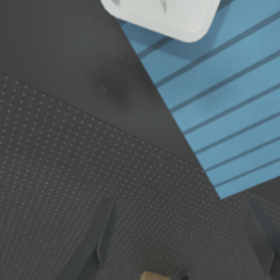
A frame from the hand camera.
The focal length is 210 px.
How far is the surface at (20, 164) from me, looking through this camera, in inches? 54 inches.
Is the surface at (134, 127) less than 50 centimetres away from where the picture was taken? Yes.
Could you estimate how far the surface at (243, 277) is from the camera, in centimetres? 202 centimetres.
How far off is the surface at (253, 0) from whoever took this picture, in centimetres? 17 centimetres.
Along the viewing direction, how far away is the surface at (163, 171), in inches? 54 inches.
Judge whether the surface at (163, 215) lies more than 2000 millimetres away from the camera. No.
